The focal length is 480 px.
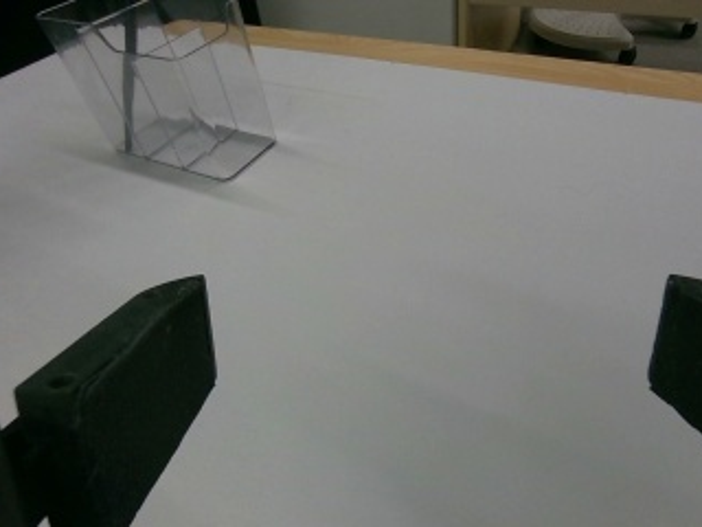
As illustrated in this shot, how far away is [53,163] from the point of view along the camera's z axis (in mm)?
388

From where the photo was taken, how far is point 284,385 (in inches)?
8.31

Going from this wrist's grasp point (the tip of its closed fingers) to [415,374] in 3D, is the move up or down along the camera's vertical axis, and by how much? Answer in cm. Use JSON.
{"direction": "down", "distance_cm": 4.1}

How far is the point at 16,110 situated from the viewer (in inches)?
18.65

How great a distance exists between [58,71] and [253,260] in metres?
0.426

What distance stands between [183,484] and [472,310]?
0.141 metres

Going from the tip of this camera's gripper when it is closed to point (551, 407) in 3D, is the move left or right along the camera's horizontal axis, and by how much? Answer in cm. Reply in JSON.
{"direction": "right", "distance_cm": 6.2}

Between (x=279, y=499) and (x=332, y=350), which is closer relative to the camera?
(x=279, y=499)

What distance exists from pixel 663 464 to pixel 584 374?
42mm

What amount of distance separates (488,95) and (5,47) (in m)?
0.931

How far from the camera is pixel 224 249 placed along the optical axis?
0.284m

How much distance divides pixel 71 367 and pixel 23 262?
0.949 ft

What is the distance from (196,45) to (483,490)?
318 mm

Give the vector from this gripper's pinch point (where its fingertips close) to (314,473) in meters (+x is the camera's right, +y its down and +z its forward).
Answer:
(-0.031, 0.073, 0.070)

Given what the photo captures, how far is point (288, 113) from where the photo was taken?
0.393m

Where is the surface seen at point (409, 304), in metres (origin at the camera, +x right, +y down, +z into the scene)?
(0.029, 0.020, 0.232)

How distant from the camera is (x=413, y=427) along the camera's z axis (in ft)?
0.615

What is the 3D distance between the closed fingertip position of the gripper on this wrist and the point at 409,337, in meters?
0.111

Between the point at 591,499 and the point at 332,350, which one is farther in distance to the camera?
the point at 332,350

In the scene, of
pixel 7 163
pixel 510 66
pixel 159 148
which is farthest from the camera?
pixel 510 66

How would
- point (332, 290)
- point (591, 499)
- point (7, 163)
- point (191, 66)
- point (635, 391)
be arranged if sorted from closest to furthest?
point (591, 499) → point (635, 391) → point (332, 290) → point (191, 66) → point (7, 163)

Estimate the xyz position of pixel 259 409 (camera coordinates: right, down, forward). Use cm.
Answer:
(-3.8, 6.2, 20.4)

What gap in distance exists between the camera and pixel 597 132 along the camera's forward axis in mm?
312

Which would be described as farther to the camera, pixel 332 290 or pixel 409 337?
pixel 332 290

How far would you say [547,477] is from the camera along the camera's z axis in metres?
0.165

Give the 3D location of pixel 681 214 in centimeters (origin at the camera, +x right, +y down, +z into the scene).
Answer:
(18.1, -2.7, 24.6)

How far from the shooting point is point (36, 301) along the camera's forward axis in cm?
27.6
